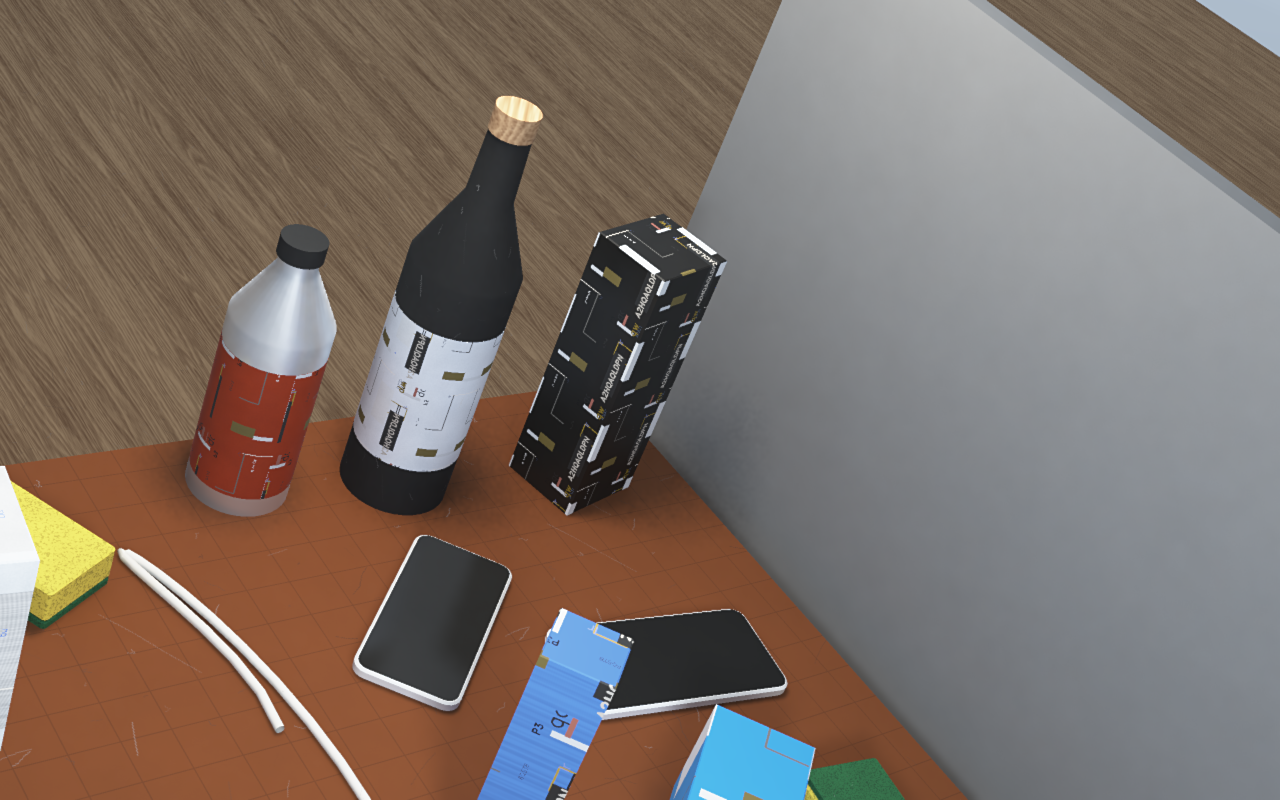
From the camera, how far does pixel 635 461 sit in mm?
1314

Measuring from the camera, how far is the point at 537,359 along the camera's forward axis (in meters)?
2.60

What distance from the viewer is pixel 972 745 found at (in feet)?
4.03

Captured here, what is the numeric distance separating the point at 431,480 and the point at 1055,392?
1.376 ft

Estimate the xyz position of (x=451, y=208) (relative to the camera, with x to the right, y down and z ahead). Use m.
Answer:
(-0.119, -0.121, 1.117)

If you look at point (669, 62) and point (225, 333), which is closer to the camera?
point (225, 333)

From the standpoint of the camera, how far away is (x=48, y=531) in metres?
1.05

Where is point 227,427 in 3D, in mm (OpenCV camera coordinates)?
(-261, 17, 1124)

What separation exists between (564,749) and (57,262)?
1698 millimetres

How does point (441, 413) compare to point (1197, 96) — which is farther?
point (1197, 96)

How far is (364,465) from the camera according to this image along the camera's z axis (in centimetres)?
120.3

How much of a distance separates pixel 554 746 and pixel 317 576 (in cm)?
29.4

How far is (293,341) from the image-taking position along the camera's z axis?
1.09 metres

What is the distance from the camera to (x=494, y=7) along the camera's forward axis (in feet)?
11.71

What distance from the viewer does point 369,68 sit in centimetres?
316.4

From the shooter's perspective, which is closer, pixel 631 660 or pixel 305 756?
pixel 305 756

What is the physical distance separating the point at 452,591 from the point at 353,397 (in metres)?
1.25
